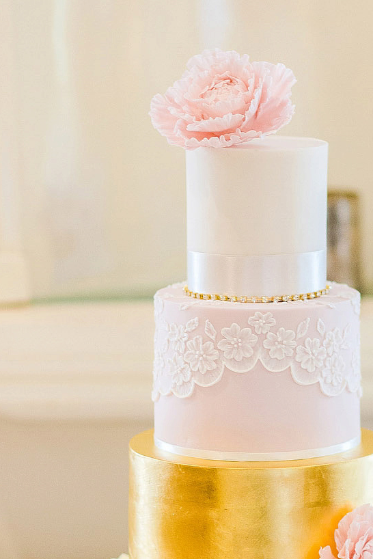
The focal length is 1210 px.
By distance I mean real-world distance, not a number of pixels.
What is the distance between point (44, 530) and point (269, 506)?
915 millimetres

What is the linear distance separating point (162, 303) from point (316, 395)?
7.5 inches

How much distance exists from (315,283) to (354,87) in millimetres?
824

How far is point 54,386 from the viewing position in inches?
75.9

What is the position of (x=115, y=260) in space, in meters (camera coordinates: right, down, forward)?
(-0.12, -0.03, 2.06)

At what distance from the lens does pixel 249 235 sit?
48.6 inches

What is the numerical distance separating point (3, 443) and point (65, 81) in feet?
1.98

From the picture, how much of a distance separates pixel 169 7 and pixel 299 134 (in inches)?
11.4

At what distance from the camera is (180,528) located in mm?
1232

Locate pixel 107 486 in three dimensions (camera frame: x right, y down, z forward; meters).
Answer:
(-0.13, 0.35, 2.03)

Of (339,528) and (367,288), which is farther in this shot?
(367,288)

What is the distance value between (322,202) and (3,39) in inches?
33.1

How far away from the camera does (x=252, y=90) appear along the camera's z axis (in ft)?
3.95

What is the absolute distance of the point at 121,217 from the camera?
205cm

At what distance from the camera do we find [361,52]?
201 centimetres

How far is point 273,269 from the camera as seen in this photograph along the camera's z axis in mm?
1239

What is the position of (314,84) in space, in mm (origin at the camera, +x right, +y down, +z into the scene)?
(212, -320, 2027)

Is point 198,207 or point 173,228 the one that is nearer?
point 198,207

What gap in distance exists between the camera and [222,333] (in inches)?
48.3

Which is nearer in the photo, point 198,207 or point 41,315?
point 198,207

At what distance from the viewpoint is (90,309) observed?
194cm
